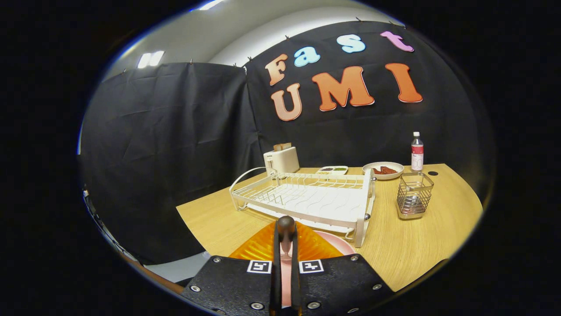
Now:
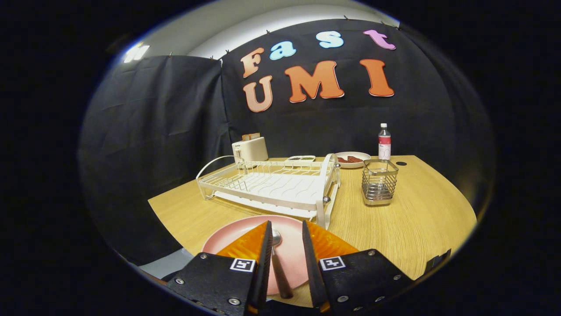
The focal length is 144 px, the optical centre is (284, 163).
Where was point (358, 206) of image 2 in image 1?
[392, 220]
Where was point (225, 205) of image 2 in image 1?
[258, 217]
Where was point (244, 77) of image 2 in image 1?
[271, 85]
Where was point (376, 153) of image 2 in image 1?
[408, 163]
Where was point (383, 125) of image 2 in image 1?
[415, 134]
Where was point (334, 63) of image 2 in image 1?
[360, 68]
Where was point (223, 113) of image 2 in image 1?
[252, 122]
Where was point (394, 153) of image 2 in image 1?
[425, 162]
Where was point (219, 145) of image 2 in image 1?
[249, 154]
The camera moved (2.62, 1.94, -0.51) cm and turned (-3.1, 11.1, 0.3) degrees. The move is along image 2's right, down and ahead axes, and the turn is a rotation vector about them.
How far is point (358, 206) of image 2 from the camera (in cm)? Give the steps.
Match in image 1: (392, 220)
Lens distortion: too large to triangulate
Estimated depth ≈ 29.0 cm
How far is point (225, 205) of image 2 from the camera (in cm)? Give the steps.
Match in image 1: (258, 217)
Lens distortion: too large to triangulate
Estimated depth ≈ 38.0 cm
